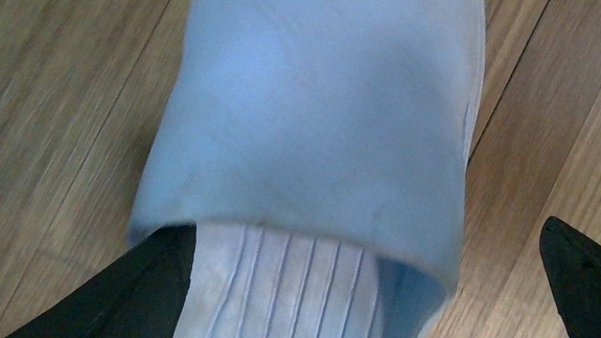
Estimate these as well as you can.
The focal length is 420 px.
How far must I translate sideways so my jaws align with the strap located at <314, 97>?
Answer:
1.3 cm to the left
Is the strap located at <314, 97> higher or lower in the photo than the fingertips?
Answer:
higher
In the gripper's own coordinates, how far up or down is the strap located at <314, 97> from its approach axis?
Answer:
3.0 cm up
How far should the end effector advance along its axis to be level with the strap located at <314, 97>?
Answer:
roughly 1.0 cm
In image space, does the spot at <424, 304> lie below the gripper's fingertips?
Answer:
yes
